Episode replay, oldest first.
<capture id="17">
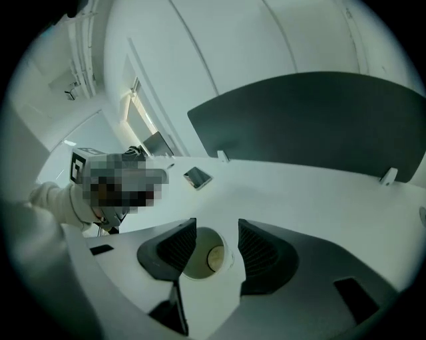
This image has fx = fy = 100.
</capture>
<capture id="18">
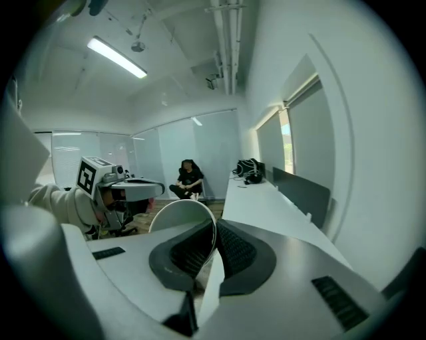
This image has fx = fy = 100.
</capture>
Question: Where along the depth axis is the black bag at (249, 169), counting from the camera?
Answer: 173.1 cm.

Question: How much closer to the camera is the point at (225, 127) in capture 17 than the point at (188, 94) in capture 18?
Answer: 202.3 cm.

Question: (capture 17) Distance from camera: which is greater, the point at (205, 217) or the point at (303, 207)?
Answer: The point at (205, 217).

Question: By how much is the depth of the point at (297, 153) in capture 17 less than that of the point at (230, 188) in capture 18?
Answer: 109.5 cm.

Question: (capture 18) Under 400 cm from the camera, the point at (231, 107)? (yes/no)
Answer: Yes.

